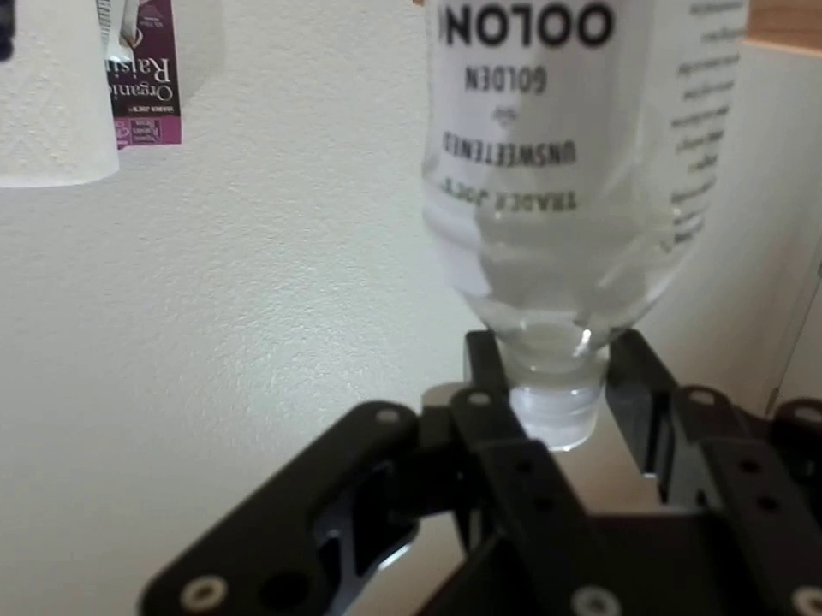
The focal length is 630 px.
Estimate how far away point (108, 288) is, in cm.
101.5
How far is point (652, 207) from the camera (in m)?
0.126
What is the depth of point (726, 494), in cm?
9.2
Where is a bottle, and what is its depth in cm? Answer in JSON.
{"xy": [582, 84], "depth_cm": 11.4}
